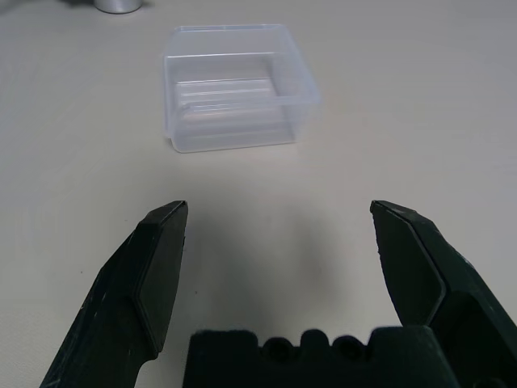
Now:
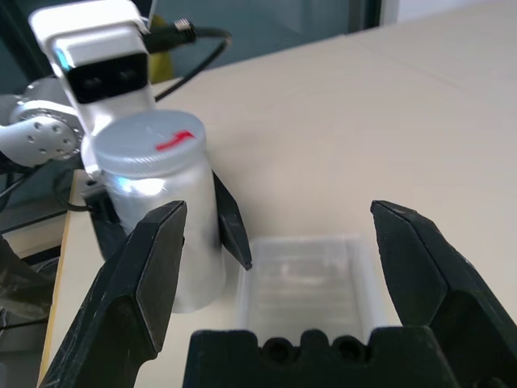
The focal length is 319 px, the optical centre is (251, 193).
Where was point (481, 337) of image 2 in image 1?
on the gripper
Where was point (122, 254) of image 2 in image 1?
on the gripper
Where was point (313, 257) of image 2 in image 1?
[234, 72]
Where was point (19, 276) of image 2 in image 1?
out of view
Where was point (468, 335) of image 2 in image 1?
on the gripper
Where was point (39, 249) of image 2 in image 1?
out of view
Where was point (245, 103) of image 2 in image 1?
out of view
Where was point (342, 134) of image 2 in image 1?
out of view
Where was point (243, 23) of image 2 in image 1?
out of view
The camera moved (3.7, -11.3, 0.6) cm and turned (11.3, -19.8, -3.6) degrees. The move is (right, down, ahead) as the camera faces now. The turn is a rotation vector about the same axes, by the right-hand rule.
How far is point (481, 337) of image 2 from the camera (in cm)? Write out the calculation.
Match in image 1: it moves with the camera, so can't triangulate
Depth by eye ≈ 6.8 cm
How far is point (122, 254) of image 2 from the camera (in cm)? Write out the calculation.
Match in image 1: it moves with the camera, so can't triangulate
Depth by eye ≈ 8.6 cm
